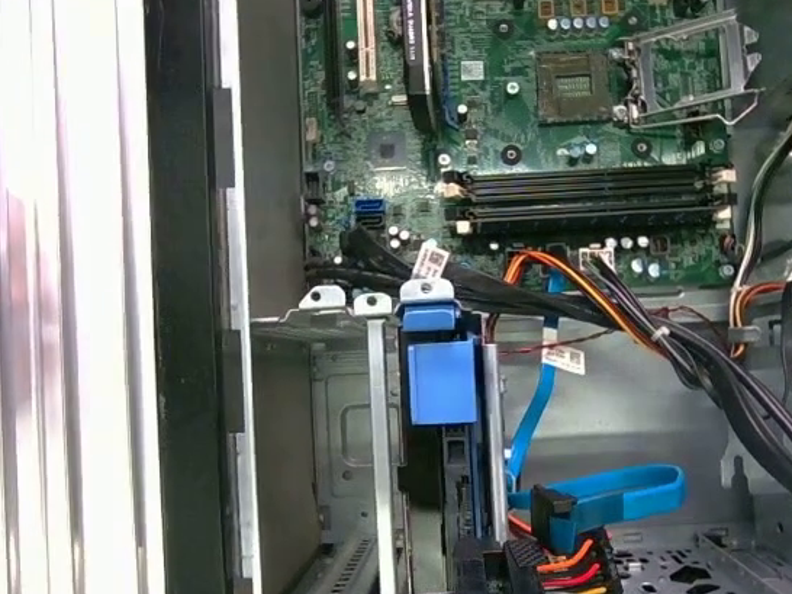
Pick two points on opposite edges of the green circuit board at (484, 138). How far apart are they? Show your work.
Real span ≈ 24.5 cm
Edges: (303, 138), (726, 138)
Span in pixels = 726 - 303 = 423 px
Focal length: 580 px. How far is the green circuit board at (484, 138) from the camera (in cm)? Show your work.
Distance from the camera = focal length * real span / span in pixels = 580 * 24.5 / 423 = 33.6 cm
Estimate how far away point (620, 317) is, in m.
0.274
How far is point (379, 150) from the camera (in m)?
0.334
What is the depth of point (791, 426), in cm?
23.5
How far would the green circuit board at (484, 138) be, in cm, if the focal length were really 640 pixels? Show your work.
Distance from the camera = focal length * real span / span in pixels = 640 * 24.5 / 423 = 37.1 cm
